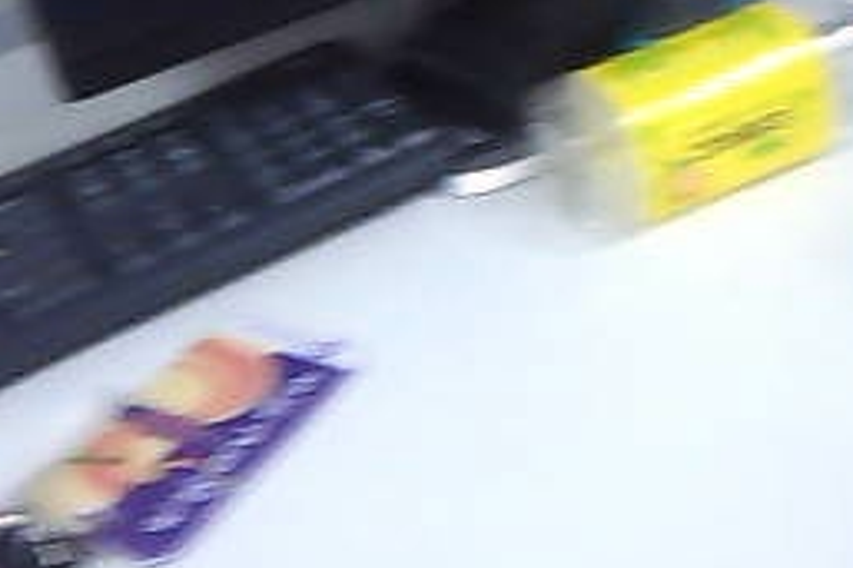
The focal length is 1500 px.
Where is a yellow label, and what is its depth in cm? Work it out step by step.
Location: (728, 101)
Endpoints: (628, 142), (824, 62)
Size in the image = √((824 - 628)² + (142 - 62)²) = 212 px
Actual size ≈ 8.3 cm
Depth = focal length × actual size / size in the image = 1500 × 8.3 / 212 = 58.7 cm
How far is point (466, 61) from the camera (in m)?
0.654
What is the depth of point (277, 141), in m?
0.637
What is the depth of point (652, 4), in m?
0.658
